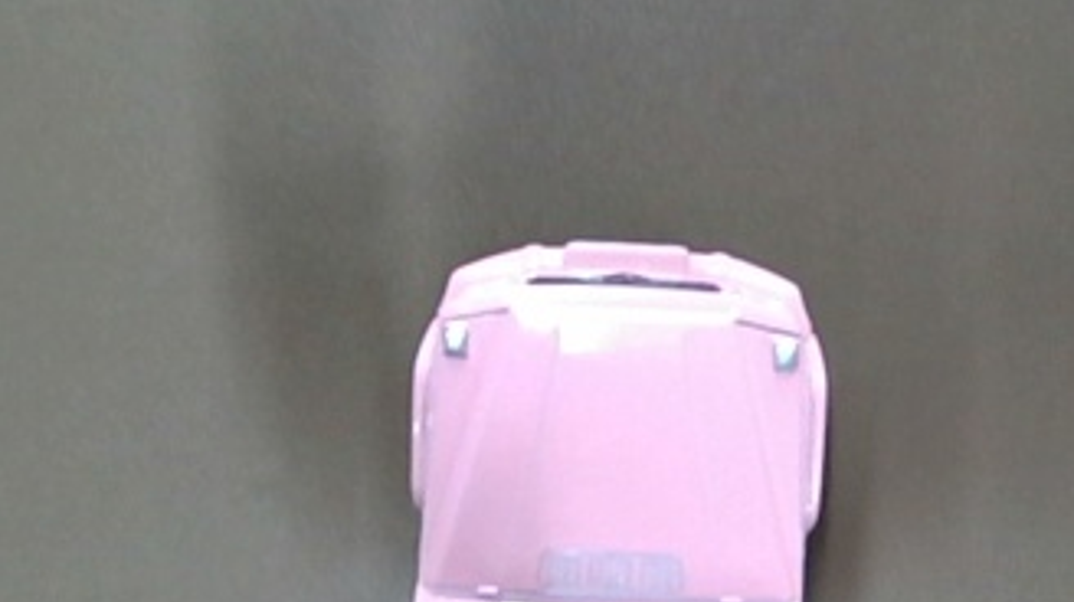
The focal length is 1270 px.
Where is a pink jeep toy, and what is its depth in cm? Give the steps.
Pixel: (620, 397)
Edges: (413, 487), (816, 501)
Apparent size = √((816 − 413)² + (501 − 487)²) = 403 px
Actual size ≈ 4.8 cm
Depth = focal length × actual size / apparent size = 1270 × 4.8 / 403 = 15.1 cm
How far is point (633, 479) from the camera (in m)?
0.145
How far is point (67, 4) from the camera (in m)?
0.172
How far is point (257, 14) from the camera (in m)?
0.172
